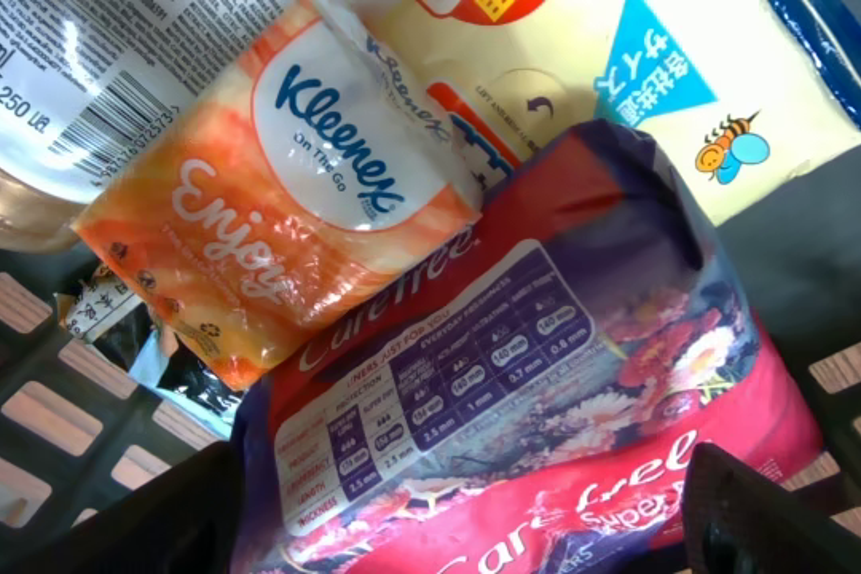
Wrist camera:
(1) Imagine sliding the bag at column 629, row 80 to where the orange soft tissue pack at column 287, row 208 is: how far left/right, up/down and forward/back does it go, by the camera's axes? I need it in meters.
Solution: left: 0.072, down: 0.032, back: 0.019
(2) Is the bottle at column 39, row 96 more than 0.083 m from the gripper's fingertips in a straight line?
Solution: yes
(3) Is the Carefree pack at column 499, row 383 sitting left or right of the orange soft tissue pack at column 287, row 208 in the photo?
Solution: right
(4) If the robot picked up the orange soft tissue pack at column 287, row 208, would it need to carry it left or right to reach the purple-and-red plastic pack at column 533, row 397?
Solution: right
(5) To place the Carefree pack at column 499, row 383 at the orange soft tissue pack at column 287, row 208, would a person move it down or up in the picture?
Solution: up
